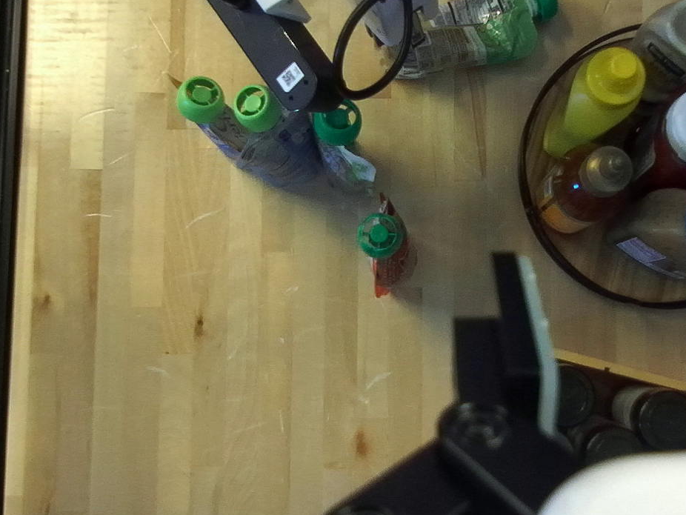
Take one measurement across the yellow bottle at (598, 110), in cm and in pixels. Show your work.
Actual size ≈ 4.2 cm
Edge pixels: (572, 84), (613, 125)
Size in the image = sqrt((613 - 572)^2 + (125 - 84)^2) = 58 px
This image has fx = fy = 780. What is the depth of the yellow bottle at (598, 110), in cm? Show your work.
Distance from the camera = focal length * actual size / size in the image = 780 * 4.2 / 58 = 56.5 cm
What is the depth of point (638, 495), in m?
0.09
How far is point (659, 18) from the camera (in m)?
0.55
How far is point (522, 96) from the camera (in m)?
0.69
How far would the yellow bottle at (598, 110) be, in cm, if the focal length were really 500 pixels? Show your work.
Distance from the camera = focal length * actual size / size in the image = 500 * 4.2 / 58 = 36.2 cm
